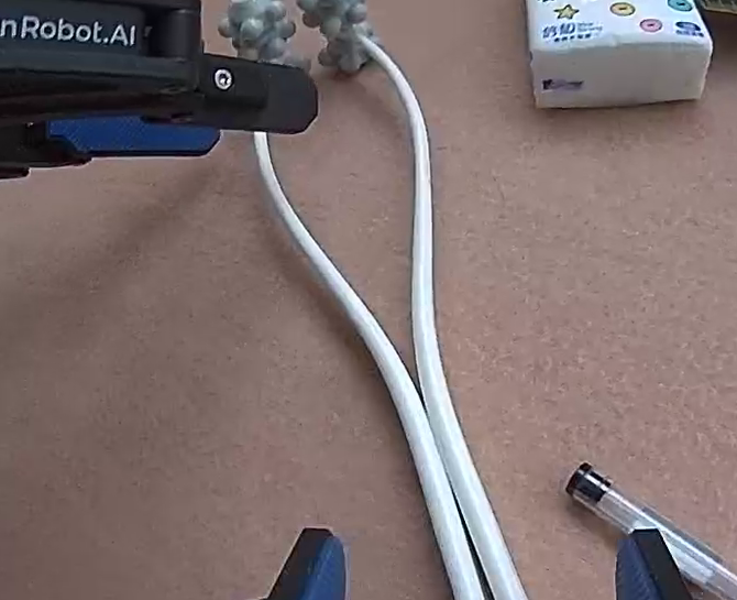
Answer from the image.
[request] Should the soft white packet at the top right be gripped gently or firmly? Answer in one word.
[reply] Gently
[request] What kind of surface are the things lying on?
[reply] They are lying on a flat, plain brownish-pink surface.
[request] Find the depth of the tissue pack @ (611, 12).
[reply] 0.180 m
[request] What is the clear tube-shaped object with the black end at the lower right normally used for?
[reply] It looks like a pen, which is normally used for writing.
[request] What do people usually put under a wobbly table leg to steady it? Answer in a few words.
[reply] A folded piece of paper
